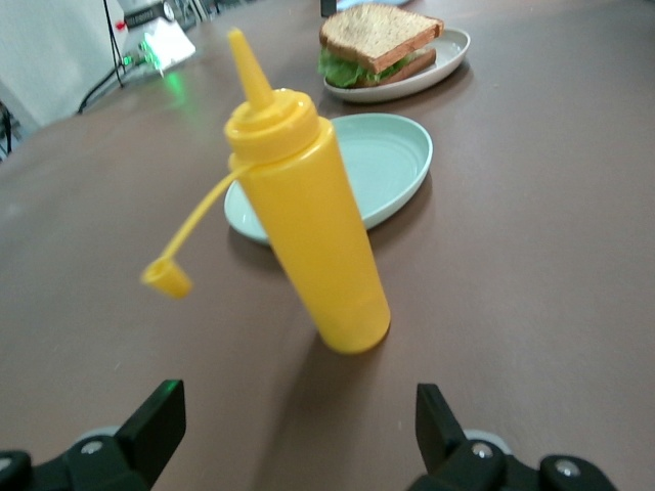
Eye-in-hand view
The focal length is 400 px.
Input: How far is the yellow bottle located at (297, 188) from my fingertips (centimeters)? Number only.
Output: 8.3
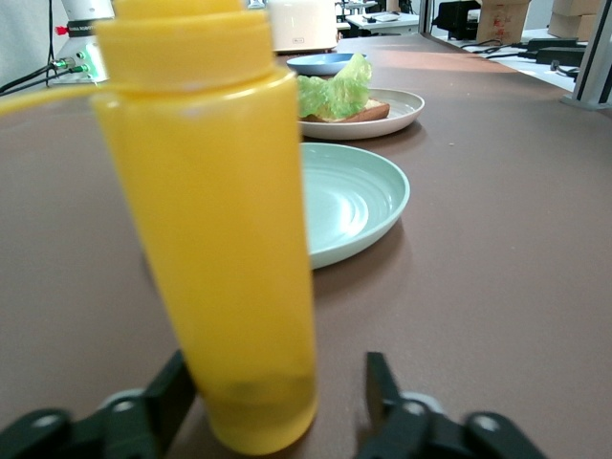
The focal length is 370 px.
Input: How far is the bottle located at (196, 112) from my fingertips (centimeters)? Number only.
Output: 12.4
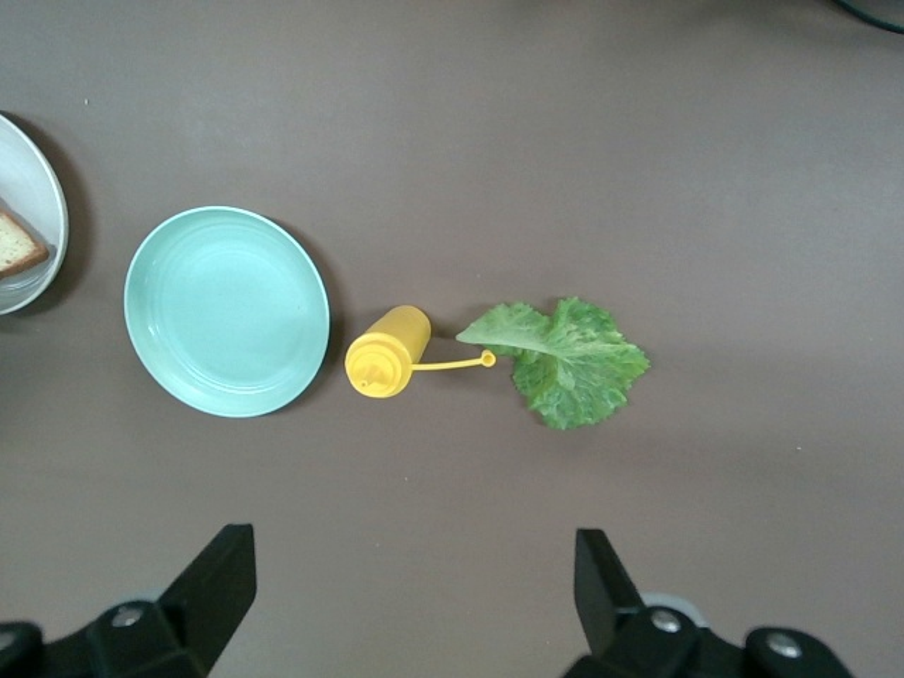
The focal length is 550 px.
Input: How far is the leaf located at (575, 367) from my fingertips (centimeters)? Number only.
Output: 35.5
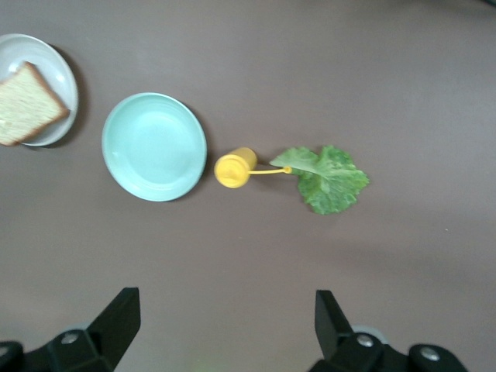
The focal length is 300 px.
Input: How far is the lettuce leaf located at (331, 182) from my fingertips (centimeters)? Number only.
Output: 40.2
